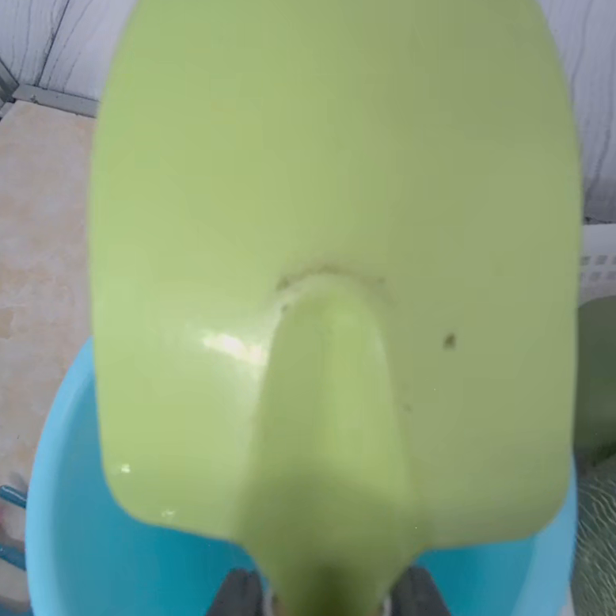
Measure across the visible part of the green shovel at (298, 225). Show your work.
Real span ~ 6.9 cm
Endpoints: (88, 217), (580, 238)
Apparent span = sqrt((580 - 88)**2 + (238 - 217)**2) = 492 px
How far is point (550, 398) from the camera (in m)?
0.080
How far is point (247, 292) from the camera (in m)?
0.070
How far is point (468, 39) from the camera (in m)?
0.067
